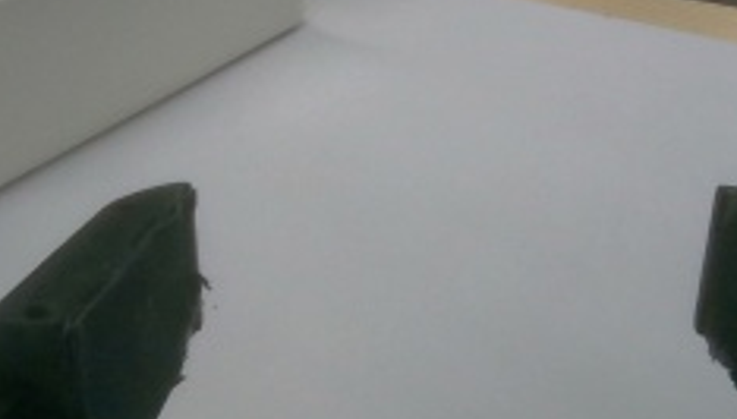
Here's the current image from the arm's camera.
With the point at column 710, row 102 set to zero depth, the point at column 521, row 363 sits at -0.112 meters.
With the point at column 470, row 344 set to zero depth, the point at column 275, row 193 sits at 0.083 meters.
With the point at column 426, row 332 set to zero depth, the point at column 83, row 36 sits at 0.091 meters.
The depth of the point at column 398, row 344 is 0.274 meters.
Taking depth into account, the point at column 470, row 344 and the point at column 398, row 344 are 0.028 meters apart.
